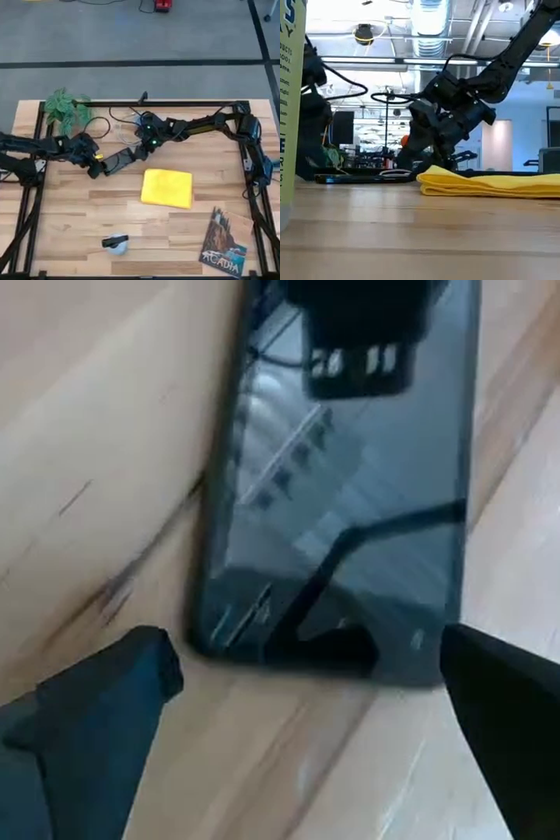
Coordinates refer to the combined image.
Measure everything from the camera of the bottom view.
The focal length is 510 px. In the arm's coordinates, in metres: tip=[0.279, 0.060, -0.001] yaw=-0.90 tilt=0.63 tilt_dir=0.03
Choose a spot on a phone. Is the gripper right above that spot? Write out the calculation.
Phone: pixel (337, 482)
Where the gripper would land: (302, 652)
Gap right in the image: about 0.008 m
Gap up in the image: about 0.039 m
Image right, in the arm's axes = (cos(yaw), sin(yaw)) = (cos(-0.90), sin(-0.90)) = (0.622, -0.783)
Image up, in the arm's axes = (-sin(yaw), cos(yaw)) = (0.783, 0.622)
Move = gap right * image right + gap up * image up = 0.008 * (0.622, -0.783) + 0.039 * (0.783, 0.622) = (0.036, 0.018) m
Goal = tip + move = (0.279, 0.060) + (0.036, 0.018) = (0.315, 0.078) m
Distance to move = sqrt(0.036^2 + 0.018^2) = 0.040 m
Lined up (within 0.02 m)? 0.040 >= 0.02, so no
